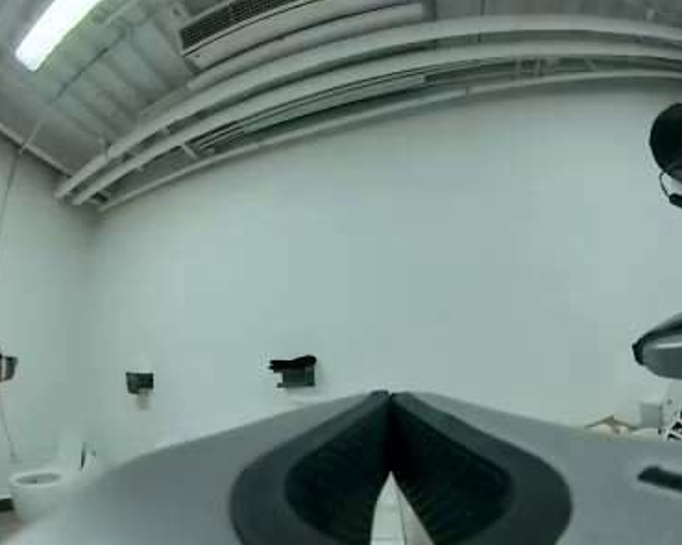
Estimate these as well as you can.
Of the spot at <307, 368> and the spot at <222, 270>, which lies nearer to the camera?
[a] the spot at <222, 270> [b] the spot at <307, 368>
b
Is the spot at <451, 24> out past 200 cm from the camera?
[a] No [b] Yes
a
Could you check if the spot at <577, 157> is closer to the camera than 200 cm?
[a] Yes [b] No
a
